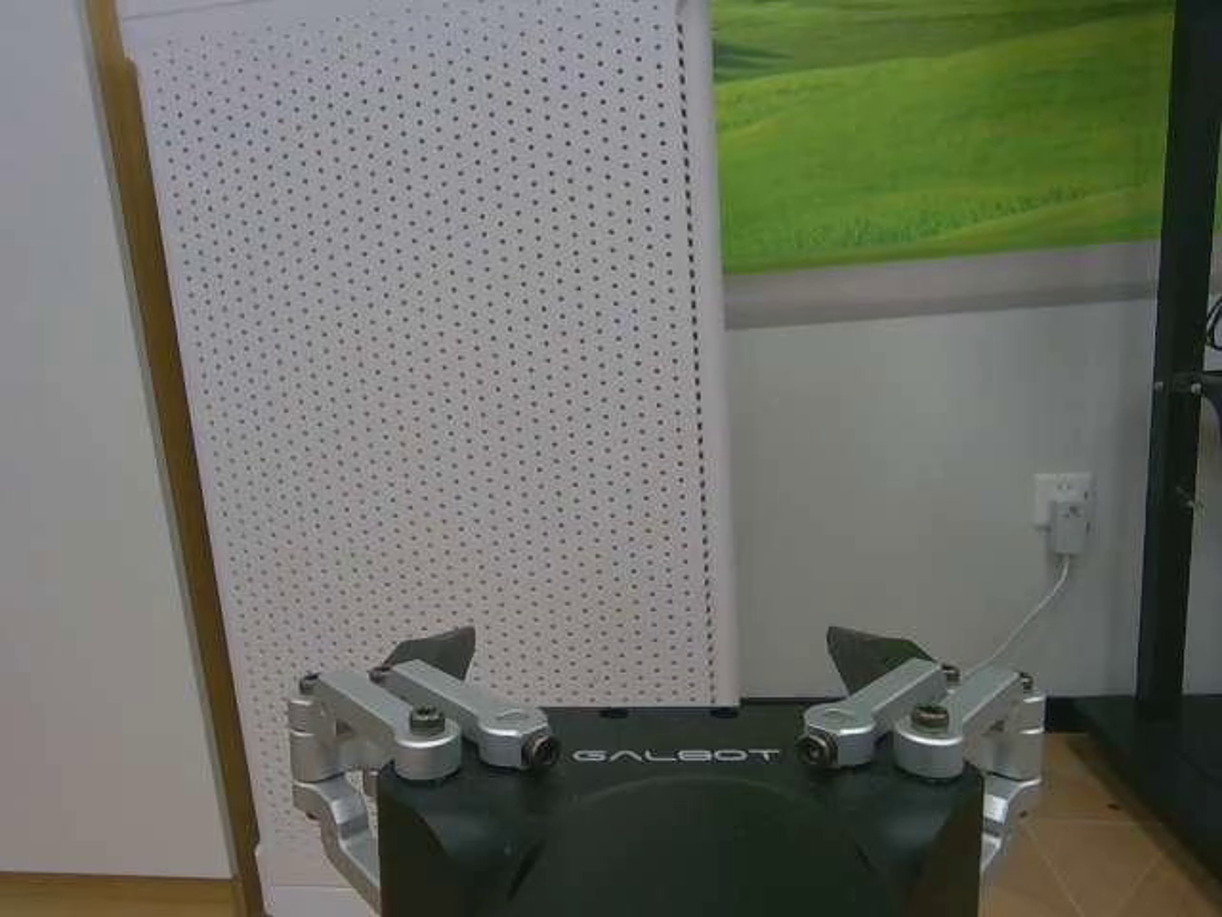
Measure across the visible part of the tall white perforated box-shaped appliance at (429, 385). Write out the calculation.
True span ≈ 53.7 cm
Edge pixels: (193, 427), (720, 335)
Span in pixels = √((720 − 193)² + (427 − 335)²) = 535 px
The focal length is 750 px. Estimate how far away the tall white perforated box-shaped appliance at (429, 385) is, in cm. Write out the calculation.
Depth = focal length × true span / span in pixels = 750 × 53.7 / 535 = 75.3 cm
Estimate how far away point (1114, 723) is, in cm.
109.1
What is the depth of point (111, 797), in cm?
90.2
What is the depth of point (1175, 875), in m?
0.919
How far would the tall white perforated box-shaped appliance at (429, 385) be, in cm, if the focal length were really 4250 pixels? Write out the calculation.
Depth = focal length × true span / span in pixels = 4250 × 53.7 / 535 = 426.6 cm
